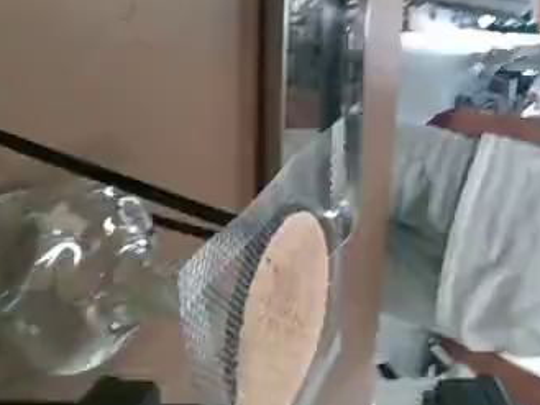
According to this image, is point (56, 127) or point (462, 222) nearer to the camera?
point (56, 127)

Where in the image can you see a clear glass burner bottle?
[50,274]

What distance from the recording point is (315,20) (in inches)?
21.85

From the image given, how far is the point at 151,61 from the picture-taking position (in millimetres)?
352

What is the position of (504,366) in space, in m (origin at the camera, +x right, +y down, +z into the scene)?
(0.398, 0.279, 1.045)

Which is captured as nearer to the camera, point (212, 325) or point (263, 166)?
point (212, 325)

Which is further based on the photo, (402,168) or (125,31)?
(402,168)

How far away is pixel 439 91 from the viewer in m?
5.448

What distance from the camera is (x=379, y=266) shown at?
90.6 centimetres

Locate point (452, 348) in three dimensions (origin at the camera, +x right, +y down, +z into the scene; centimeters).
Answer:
(31.7, 25.4, 107.9)

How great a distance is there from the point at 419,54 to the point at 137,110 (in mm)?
4662

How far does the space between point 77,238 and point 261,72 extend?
257 millimetres

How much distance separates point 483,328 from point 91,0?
0.864 meters

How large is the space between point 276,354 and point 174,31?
0.703ft

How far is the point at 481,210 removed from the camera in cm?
97.6

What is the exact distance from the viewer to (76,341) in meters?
0.246

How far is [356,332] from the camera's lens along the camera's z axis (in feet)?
2.751

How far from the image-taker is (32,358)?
249mm
